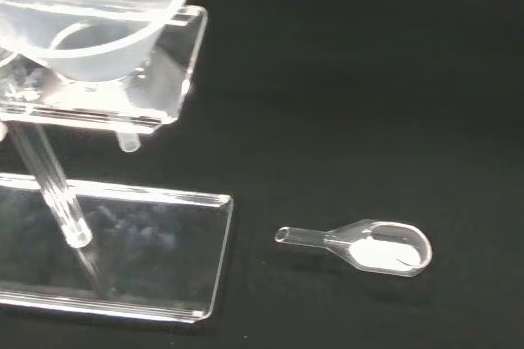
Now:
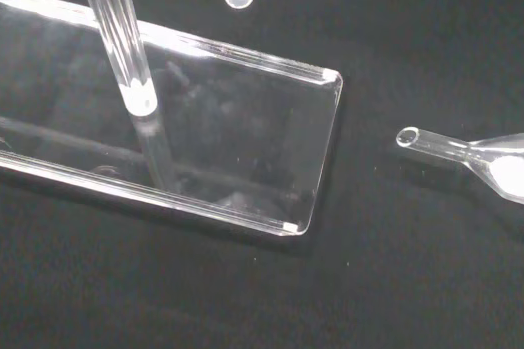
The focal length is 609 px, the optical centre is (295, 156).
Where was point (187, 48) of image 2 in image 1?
[113, 194]
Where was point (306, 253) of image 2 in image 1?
[210, 332]
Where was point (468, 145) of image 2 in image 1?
[327, 234]
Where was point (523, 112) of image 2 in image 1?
[373, 205]
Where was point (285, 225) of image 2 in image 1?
[194, 313]
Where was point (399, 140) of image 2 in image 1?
[276, 238]
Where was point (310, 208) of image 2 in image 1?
[212, 297]
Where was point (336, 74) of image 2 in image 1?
[228, 197]
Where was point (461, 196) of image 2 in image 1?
[329, 273]
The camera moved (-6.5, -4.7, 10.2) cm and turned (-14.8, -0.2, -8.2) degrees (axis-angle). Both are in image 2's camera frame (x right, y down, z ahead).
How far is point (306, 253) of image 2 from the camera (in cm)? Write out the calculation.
Match in image 1: (210, 332)
Lens distortion: small
Corrected for the turn = (210, 332) rotated by (14.8, 0.2, 8.2) degrees = (203, 157)
Disparity in x = 203 − 306 = -103 px
Pixels from centre = 203 − 295 = -92 px
Depth = (focal length × move right − pixels from centre × move ahead) ÷ disparity = (609 × (-6.5) − (-92) × 10.2) ÷ (-103) = (-3958.5 − (-938.4)) ÷ (-103) = -3020.1 ÷ (-103) = 29.3 cm
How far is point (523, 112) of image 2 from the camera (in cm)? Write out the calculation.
Match in image 1: (373, 205)
Lens distortion: small
Corrected for the turn = (373, 205) rotated by (14.8, 0.2, 8.2) degrees = (379, 58)
Disparity in x = 379 − 523 = -144 px
Pixels from centre = 379 − 295 = 84 px
Depth = (focal length × move right − pixels from centre × move ahead) ÷ disparity = (609 × (-6.5) − 84 × 10.2) ÷ (-144) = (-3958.5 − 856.8) ÷ (-144) = -4815.3 ÷ (-144) = 33.4 cm
